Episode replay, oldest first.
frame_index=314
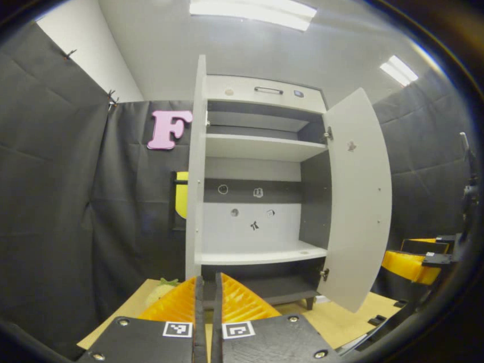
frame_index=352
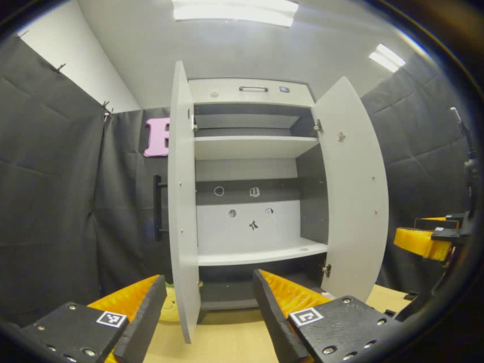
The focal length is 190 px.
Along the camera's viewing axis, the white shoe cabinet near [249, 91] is 66.5cm out.
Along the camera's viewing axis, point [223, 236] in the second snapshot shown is 83.6cm out.
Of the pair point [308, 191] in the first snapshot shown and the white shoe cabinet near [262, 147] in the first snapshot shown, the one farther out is point [308, 191] in the first snapshot shown.
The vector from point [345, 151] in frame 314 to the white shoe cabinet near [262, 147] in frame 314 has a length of 32.3cm.
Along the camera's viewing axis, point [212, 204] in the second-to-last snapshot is 83.7cm out.
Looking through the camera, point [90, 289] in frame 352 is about 58.7cm away.
